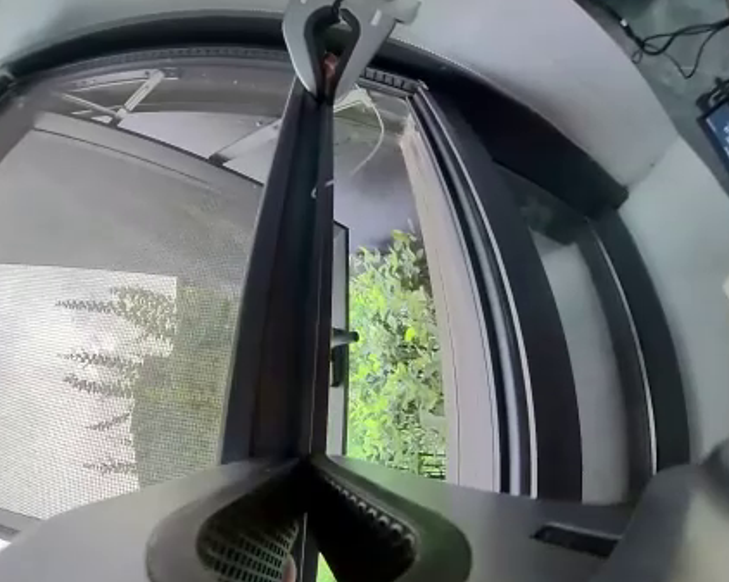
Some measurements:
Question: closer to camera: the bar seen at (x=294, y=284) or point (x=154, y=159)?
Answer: The bar seen at (x=294, y=284) is nearer.

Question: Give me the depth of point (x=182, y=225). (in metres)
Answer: Somewhere near 0.421 m.

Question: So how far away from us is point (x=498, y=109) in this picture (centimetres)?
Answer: 44.4 cm.

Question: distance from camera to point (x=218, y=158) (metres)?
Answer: Roughly 0.456 m.

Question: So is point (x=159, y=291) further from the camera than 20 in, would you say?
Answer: no

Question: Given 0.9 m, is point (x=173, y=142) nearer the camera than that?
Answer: yes

